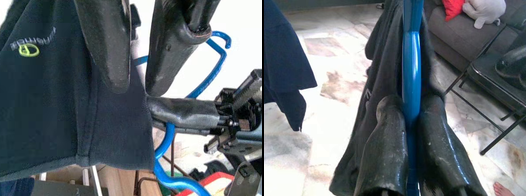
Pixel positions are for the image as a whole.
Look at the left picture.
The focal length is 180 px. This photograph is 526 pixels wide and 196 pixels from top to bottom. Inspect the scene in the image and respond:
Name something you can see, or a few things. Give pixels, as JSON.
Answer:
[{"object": "black cloth", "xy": [52, 104]}]

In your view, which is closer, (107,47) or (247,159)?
(107,47)

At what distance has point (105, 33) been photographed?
60 millimetres

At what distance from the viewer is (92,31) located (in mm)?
62

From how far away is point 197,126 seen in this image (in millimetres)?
187

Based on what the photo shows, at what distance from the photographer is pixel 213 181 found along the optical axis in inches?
22.46

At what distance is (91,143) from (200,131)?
11.8cm

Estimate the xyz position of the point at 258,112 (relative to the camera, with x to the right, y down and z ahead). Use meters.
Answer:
(0.123, 0.014, 0.171)

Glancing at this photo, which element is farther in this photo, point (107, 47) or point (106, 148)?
point (106, 148)

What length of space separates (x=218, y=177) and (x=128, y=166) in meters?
0.55

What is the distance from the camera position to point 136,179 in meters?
0.97

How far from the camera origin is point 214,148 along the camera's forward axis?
0.20 meters

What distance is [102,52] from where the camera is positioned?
6.6 cm

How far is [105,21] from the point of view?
0.193 ft

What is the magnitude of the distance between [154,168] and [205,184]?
52.8cm

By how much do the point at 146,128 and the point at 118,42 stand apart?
11.0cm

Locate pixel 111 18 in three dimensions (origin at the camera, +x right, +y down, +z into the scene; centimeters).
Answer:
(-0.6, -2.6, 5.9)

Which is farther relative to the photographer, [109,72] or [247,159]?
[247,159]
